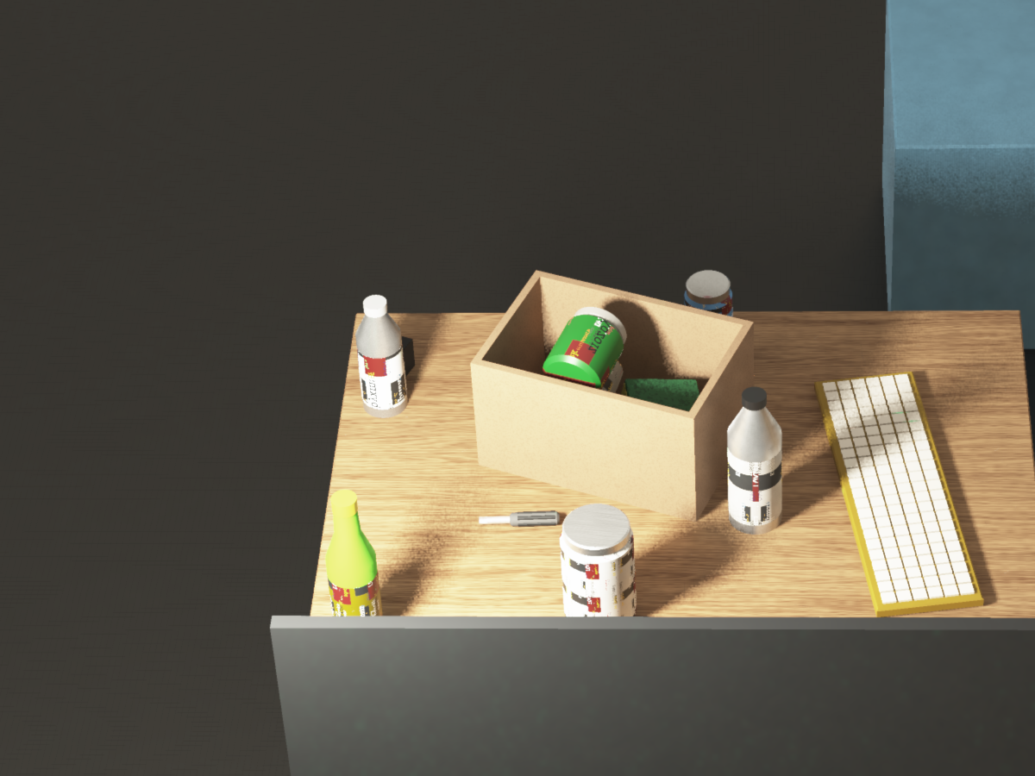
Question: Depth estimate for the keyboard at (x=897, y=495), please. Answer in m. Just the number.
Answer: 4.1

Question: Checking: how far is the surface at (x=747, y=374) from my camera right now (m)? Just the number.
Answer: 4.1

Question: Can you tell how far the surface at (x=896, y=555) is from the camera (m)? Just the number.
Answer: 4.0

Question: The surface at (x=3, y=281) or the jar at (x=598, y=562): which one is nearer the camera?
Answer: jar at (x=598, y=562)

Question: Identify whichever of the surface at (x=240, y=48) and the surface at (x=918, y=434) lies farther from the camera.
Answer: surface at (x=240, y=48)

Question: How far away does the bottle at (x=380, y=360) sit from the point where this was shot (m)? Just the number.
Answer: 4.2

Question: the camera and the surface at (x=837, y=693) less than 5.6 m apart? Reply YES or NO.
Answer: YES.

